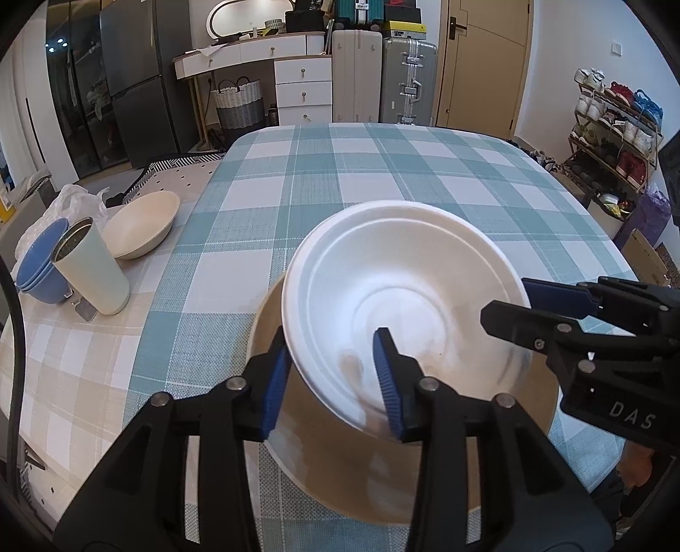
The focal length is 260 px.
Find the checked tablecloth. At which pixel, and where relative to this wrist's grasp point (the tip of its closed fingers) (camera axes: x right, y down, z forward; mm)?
(383, 169), offset (85, -207, 297)

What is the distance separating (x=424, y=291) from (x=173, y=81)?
2.303 m

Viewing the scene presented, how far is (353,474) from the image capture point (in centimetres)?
13.0

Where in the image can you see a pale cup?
[92, 271]

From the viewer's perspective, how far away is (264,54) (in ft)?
4.313

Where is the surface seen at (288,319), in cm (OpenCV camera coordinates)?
(-2.0, 2.2, 11.0)

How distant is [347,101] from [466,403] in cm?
193.9

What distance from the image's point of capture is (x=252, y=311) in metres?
0.234

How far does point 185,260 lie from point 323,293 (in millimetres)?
225

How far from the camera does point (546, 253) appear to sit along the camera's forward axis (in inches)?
11.58

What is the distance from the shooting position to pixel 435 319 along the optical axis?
0.530 feet

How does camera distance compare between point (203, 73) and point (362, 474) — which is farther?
point (203, 73)

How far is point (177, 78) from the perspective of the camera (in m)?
1.343

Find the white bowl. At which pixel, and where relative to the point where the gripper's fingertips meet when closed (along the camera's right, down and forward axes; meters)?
[403,297], offset (0.046, -0.015, 0.036)

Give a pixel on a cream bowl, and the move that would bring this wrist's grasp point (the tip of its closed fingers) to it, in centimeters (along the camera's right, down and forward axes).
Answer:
[145,223], offset (-44.7, -14.0, 35.6)

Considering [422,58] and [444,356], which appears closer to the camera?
[444,356]

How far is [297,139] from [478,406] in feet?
1.919

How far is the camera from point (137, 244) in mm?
447

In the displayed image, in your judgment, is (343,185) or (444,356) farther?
(343,185)

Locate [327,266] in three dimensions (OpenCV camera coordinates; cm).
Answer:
(-0.4, -0.1, 14.1)

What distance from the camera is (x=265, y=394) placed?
7.4cm
